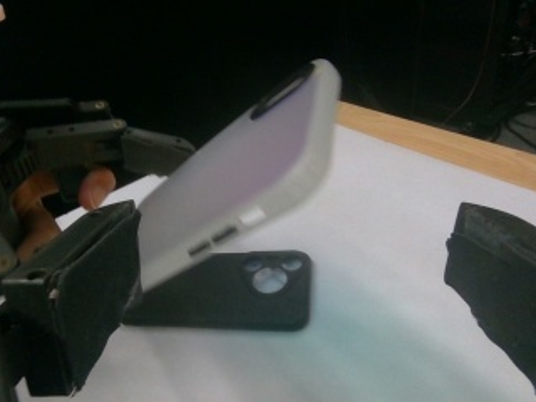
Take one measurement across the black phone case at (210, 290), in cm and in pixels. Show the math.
Real span ≈ 14.1 cm
Edge pixels: (149, 290), (309, 290)
Span in pixels = 309 − 149 = 160 px
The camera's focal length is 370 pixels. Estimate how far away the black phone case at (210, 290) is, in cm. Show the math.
Distance from the camera = focal length × real span ÷ span in pixels = 370 × 14.1 ÷ 160 = 32.6 cm
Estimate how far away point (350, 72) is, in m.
1.492
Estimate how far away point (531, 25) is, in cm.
152.4
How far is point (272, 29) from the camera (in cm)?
126.1
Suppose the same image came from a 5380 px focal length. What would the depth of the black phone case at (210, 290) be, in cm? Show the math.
Distance from the camera = focal length × real span ÷ span in pixels = 5380 × 14.1 ÷ 160 = 474.1 cm
